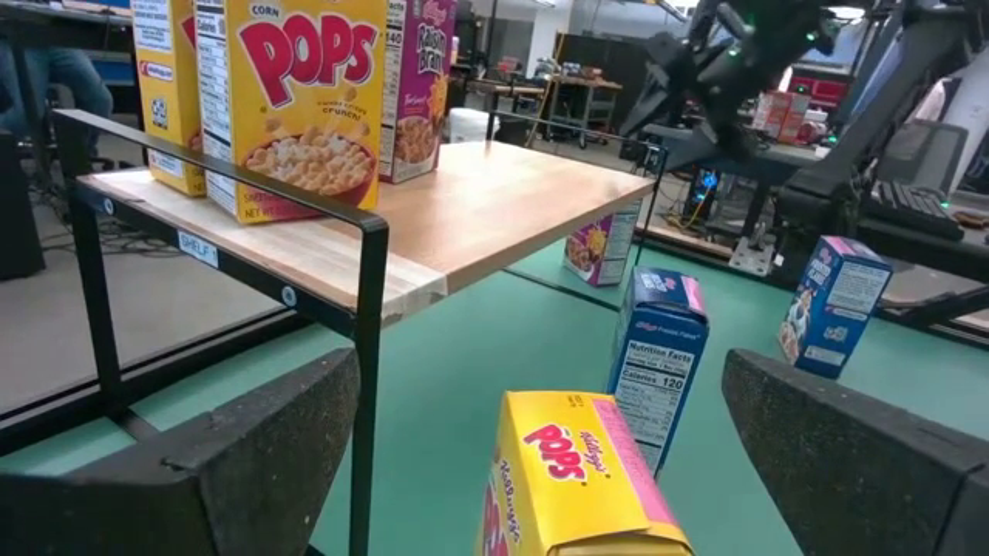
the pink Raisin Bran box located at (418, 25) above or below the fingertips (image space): above
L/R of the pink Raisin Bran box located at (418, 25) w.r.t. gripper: left
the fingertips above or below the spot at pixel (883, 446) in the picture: above
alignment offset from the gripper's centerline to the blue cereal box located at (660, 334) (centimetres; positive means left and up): [-7.8, -6.4]
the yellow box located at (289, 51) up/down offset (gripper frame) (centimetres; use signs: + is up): 7.6
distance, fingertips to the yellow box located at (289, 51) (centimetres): 18.0
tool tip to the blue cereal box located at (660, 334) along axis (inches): 6.0
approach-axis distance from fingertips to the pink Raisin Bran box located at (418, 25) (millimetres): 242
